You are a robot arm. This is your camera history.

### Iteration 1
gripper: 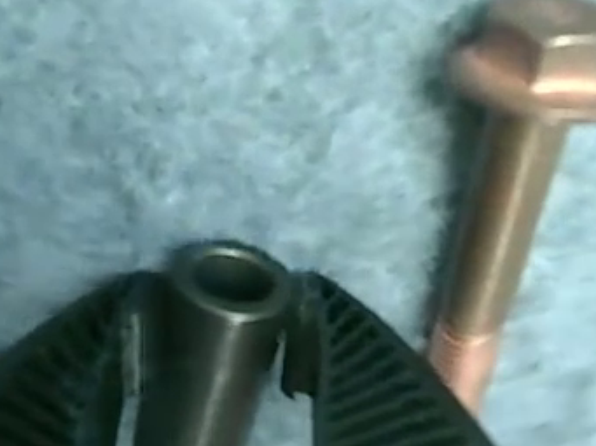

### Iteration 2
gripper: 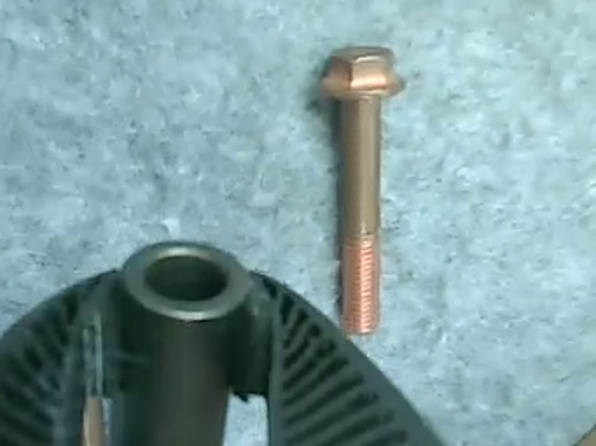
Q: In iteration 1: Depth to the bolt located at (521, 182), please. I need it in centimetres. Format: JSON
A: {"answer_cm": 10.0}
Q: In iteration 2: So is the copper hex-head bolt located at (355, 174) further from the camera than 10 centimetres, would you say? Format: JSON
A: {"answer": true}
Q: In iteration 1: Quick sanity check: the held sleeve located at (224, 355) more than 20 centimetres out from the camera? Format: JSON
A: {"answer": false}
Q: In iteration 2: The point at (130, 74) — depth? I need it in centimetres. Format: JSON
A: {"answer_cm": 19.0}
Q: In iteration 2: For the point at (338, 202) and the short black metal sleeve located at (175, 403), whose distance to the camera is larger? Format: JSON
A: {"answer": "point at (338, 202)"}
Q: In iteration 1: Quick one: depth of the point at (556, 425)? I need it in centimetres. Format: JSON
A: {"answer_cm": 13.9}
